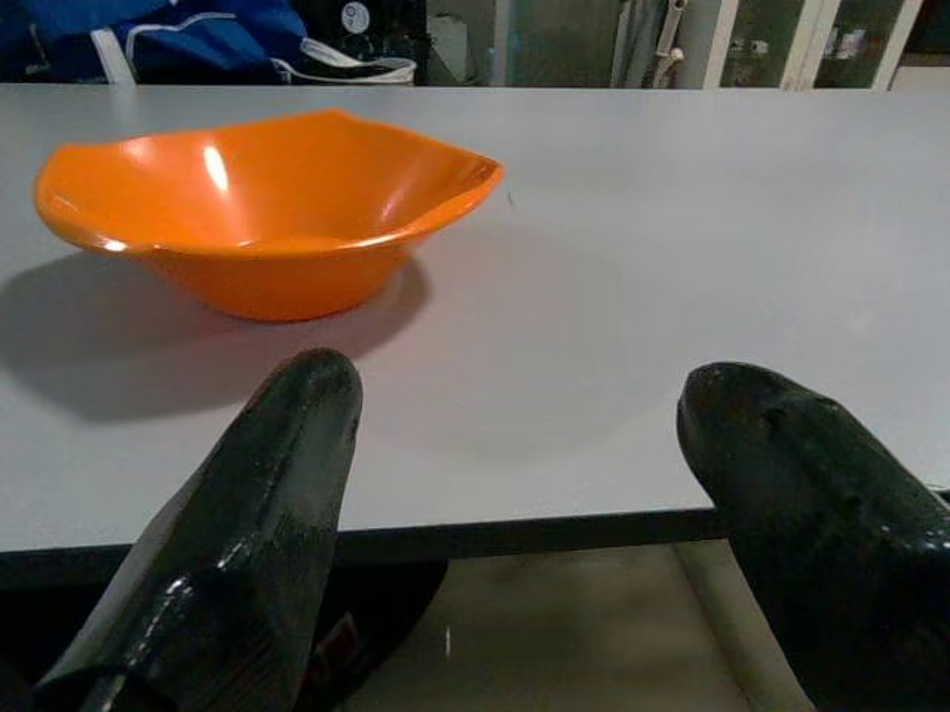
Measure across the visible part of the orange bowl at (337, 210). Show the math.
Real size ≈ 16.5 cm
Edges: (78, 245), (488, 191)
Size in the image = √((488 − 78)² + (245 − 191)²) = 414 px
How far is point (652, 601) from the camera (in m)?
0.88
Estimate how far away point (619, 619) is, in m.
0.86
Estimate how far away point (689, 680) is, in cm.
80.9
